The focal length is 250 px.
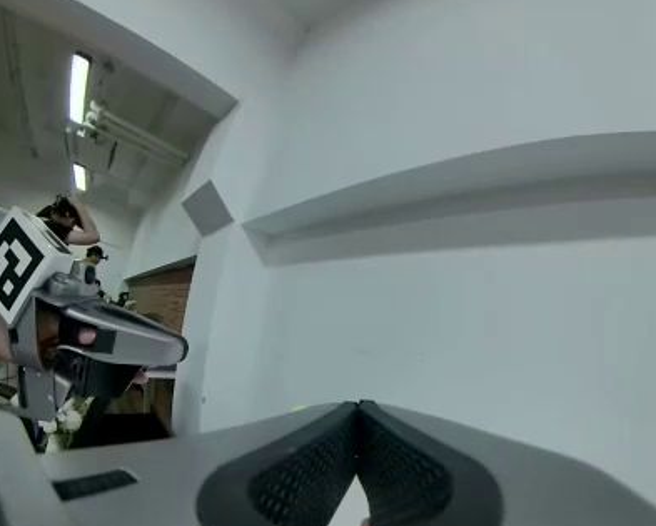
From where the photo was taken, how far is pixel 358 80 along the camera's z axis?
33.63 inches

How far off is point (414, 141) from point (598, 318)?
0.58m

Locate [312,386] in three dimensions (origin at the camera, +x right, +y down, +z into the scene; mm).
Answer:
(-58, 408, 784)

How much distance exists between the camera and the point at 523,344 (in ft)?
1.37

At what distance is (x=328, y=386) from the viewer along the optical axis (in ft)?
2.43

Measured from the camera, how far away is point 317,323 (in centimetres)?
84.6

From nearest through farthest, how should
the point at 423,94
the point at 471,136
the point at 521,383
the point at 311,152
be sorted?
1. the point at 521,383
2. the point at 471,136
3. the point at 423,94
4. the point at 311,152

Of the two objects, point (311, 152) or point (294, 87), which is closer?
point (311, 152)

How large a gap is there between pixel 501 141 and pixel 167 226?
9.644 feet

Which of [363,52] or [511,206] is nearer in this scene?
[511,206]

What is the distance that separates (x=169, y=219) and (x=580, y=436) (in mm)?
3269

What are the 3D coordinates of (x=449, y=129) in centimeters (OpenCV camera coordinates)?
(28.0, -32.4, 51.8)

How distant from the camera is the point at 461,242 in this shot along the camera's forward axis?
58.3 cm

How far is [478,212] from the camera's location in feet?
1.88

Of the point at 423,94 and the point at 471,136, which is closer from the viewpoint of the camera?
the point at 471,136

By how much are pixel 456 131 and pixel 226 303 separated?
1.00 meters

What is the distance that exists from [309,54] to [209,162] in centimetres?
93.7

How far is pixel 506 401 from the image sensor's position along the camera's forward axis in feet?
1.33

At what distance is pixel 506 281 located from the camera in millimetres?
481

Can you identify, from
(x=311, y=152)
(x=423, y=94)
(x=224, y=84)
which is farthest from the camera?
(x=224, y=84)

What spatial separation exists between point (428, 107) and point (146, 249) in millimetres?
3821

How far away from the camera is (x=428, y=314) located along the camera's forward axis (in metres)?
0.59

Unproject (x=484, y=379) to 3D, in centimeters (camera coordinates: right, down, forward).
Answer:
(33.9, 25.8, 45.1)
